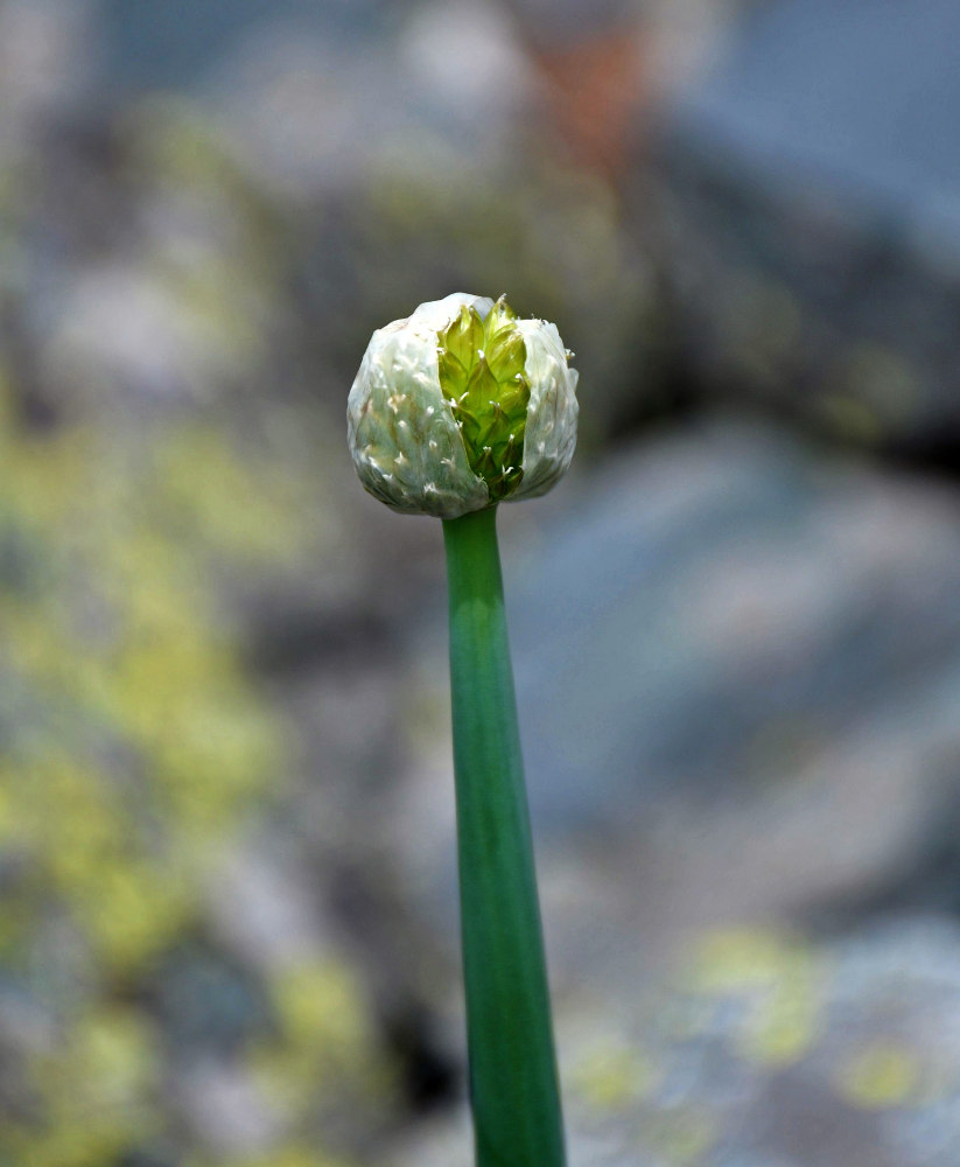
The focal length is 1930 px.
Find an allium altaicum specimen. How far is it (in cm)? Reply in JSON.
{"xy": [463, 409], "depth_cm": 24.6}
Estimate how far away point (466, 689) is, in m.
0.260
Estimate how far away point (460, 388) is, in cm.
24.6
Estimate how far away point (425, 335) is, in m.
0.247
